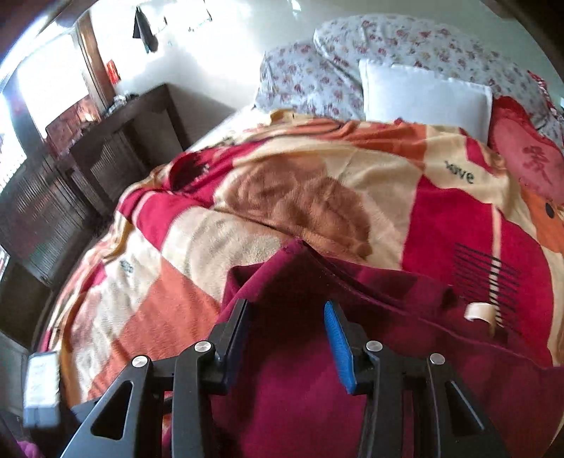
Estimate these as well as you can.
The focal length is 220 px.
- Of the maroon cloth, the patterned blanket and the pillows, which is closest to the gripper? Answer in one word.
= Cloth
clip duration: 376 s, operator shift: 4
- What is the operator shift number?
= The operator shift is 4.
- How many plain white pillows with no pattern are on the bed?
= There is one plain white pillow.
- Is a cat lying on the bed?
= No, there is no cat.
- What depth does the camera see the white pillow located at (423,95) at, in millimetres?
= 355
